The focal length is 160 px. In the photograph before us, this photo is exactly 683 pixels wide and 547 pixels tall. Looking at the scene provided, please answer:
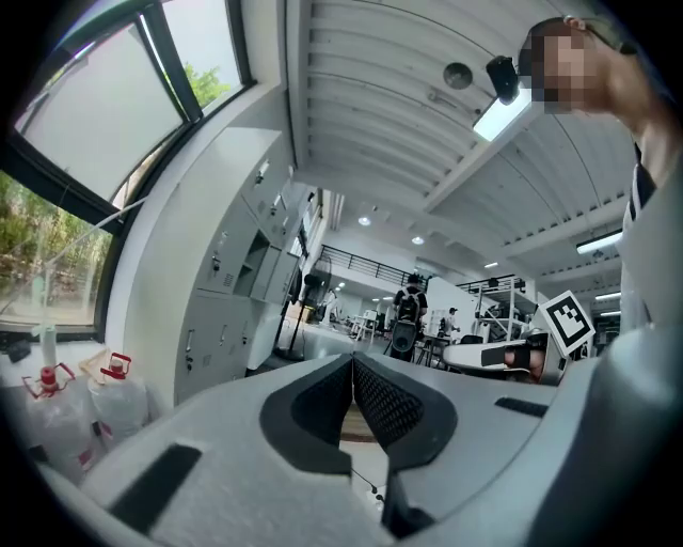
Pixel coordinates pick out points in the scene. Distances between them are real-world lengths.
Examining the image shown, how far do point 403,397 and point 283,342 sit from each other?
284.7 cm

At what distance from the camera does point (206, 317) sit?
60.9 cm

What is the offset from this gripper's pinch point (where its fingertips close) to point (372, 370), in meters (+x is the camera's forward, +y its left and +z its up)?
(-0.027, -0.008, -0.002)

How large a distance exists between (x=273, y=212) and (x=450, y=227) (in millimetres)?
2539

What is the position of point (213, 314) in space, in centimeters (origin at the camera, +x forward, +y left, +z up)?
(66.5, 66.1, -20.7)

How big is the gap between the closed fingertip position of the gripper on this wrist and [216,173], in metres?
0.983

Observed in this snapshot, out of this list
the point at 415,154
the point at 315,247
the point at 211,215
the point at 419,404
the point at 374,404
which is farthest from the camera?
the point at 315,247

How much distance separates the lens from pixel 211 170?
597mm

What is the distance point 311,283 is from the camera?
2.229 metres

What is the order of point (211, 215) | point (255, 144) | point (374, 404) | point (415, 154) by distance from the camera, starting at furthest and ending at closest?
point (415, 154)
point (255, 144)
point (211, 215)
point (374, 404)

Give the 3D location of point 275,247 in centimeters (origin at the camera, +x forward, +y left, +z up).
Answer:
(116.5, 53.2, 20.0)

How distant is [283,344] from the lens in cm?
234.1

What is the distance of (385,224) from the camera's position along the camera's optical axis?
199.69 inches

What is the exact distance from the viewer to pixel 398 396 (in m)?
0.062

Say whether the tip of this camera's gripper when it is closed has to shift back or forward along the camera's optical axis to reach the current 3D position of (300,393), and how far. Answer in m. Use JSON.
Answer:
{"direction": "back", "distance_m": 0.051}

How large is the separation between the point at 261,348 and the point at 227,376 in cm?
47.1

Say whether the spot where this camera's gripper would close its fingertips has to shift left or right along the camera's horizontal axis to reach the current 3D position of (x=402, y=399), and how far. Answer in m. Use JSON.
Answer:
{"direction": "right", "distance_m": 0.018}

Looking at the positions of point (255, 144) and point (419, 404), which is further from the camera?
point (255, 144)

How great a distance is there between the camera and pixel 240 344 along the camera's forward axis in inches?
40.38

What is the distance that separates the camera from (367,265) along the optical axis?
5.509 m

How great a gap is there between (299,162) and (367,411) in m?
2.526

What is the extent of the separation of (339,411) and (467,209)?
297.3 cm

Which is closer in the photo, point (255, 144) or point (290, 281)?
point (255, 144)

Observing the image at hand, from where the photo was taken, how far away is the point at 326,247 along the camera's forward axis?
543.9cm

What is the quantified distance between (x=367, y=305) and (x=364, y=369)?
5538 mm

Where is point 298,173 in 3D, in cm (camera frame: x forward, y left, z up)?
(208.7, 69.2, 146.3)

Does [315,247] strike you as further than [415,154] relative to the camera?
Yes
